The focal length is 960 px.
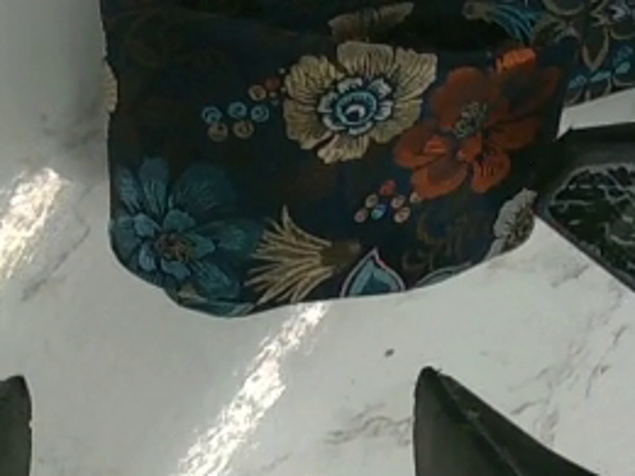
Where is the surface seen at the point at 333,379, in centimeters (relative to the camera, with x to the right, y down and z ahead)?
(0.4, 3.7, 25.3)

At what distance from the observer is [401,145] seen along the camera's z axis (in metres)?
0.16

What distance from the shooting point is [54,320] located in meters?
0.21

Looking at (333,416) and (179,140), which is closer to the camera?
(179,140)

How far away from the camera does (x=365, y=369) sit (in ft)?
0.84

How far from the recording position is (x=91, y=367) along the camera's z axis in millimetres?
218

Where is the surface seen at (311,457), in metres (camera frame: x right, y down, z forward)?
(-0.002, 0.060, 0.260)

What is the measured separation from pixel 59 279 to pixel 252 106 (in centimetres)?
7.7

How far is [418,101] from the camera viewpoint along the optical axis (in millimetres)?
158

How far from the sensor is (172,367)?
8.99 inches

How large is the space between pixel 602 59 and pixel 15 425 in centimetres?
16.2

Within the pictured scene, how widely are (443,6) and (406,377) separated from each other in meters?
0.10

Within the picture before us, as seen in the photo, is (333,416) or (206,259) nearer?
(206,259)

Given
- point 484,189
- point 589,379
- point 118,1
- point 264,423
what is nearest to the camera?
point 118,1

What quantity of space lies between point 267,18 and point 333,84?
0.06 metres

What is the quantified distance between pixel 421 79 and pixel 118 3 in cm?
5.1

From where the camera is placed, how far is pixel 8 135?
0.19 metres

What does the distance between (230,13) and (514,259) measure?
112mm

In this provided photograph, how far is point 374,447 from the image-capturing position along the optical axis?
269mm

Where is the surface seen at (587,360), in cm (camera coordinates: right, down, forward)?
(8.1, 3.7, 29.5)

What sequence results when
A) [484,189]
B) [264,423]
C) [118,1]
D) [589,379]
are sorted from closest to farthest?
1. [118,1]
2. [484,189]
3. [264,423]
4. [589,379]

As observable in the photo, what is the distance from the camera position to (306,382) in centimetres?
24.9

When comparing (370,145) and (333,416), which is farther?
(333,416)
